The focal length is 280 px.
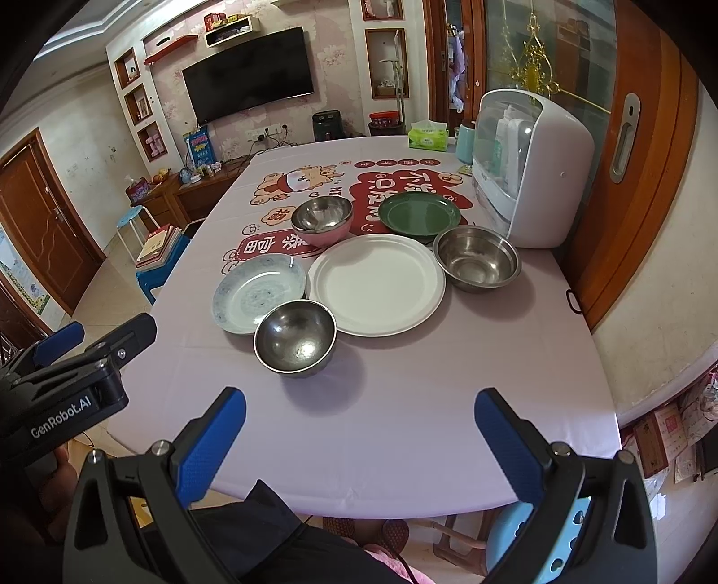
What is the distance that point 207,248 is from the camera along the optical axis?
59.0 centimetres

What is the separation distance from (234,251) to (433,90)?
1.53 m

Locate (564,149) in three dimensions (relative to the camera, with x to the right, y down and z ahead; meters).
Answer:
(0.314, -0.247, 0.282)

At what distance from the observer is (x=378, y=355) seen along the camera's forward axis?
0.37 metres

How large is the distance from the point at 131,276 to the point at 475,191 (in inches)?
107.29

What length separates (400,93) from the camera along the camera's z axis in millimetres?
1559

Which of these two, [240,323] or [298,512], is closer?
[298,512]

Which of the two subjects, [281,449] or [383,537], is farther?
[383,537]

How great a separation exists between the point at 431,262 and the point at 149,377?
1.798ft

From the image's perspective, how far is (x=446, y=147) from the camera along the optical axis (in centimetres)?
79.0

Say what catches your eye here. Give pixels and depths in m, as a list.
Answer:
- green plate (418,214): 0.556 m
- white countertop appliance (532,166): 0.322 m
- wide steel bowl (477,258): 0.460 m
- blue-patterned plate (258,291): 0.467 m
- pink-sided steel bowl (322,219): 0.523 m
- big white plate (377,284): 0.454 m

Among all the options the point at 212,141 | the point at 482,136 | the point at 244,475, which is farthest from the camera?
the point at 212,141

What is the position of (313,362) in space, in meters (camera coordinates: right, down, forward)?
(-0.061, 0.068, 0.348)

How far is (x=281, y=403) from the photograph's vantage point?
343mm

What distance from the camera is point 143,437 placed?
12.22 inches

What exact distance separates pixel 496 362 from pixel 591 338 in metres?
0.20

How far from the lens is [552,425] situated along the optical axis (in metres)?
0.28

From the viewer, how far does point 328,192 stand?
0.67m
